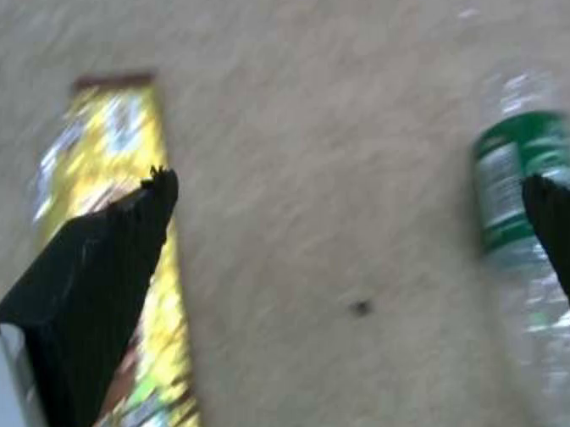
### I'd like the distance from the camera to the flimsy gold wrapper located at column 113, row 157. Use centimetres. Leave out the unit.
25.7

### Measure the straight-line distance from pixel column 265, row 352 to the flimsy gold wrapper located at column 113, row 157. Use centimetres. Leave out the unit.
12.7

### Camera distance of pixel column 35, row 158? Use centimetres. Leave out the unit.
26.2

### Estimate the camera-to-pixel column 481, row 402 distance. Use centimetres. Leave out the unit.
23.1

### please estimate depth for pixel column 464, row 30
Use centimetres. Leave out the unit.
33.5

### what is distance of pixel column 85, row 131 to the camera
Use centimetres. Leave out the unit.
26.4

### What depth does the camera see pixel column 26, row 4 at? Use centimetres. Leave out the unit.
30.5

